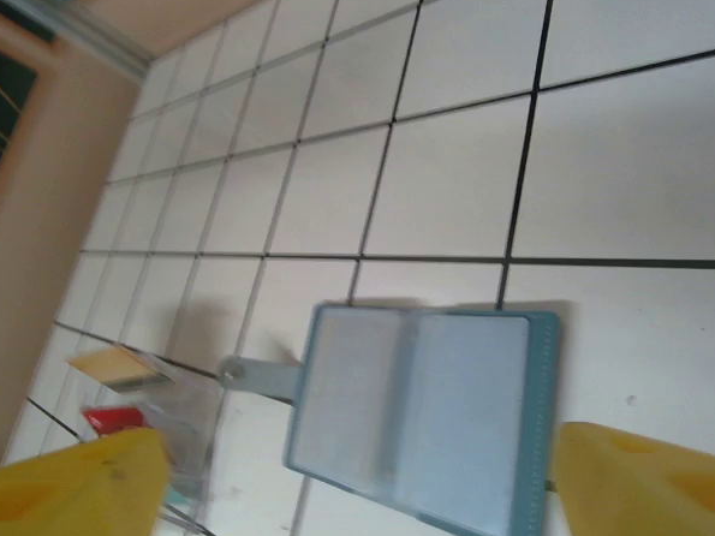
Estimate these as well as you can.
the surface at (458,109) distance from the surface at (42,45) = 66.9 centimetres
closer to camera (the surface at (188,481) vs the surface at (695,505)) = The surface at (695,505)
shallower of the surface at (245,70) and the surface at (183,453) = The surface at (183,453)
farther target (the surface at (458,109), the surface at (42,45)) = The surface at (42,45)
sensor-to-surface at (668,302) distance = 19.4 centimetres
